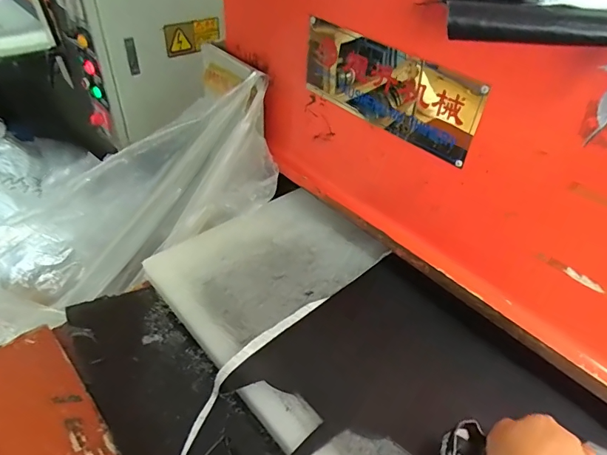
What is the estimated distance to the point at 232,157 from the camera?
0.689 meters

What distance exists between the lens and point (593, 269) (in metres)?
0.431

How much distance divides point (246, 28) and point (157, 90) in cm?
55.3

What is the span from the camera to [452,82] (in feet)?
1.520

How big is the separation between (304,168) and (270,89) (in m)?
0.140

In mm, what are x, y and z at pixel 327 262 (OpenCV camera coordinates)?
(37, 54, 651)

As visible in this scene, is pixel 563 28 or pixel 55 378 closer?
pixel 563 28

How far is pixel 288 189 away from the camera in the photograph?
2.517 feet

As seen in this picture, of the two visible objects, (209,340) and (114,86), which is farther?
(114,86)

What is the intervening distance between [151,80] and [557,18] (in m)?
1.017

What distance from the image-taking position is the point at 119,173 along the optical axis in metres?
0.749

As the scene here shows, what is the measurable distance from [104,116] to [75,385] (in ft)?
2.732

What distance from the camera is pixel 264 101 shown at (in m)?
0.697

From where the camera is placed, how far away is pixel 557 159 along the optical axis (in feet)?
1.379

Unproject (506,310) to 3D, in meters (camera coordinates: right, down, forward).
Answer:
(0.256, 0.105, 0.515)

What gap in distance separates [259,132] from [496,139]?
0.377m

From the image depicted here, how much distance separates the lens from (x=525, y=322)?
503 mm

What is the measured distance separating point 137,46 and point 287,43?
553 millimetres

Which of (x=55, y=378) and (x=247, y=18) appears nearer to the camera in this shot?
(x=55, y=378)

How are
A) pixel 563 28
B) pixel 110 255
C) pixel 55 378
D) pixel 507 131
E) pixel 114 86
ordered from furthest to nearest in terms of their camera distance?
pixel 114 86, pixel 110 255, pixel 55 378, pixel 507 131, pixel 563 28

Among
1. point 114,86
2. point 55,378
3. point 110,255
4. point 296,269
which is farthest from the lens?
point 114,86

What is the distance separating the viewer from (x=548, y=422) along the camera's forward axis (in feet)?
1.176

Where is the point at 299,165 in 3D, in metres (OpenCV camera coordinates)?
(-0.006, -0.103, 0.697)
